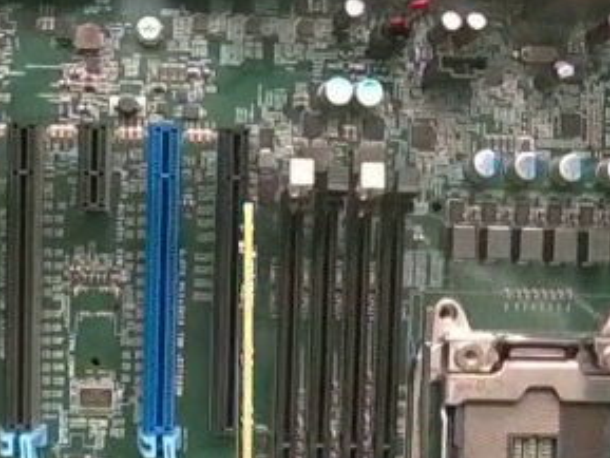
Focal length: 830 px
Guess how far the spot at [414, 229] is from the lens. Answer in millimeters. 260
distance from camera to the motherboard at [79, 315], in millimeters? 243
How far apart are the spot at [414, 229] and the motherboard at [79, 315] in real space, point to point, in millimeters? 105
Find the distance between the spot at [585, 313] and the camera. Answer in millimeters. 268
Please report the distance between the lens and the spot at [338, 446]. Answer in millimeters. 252
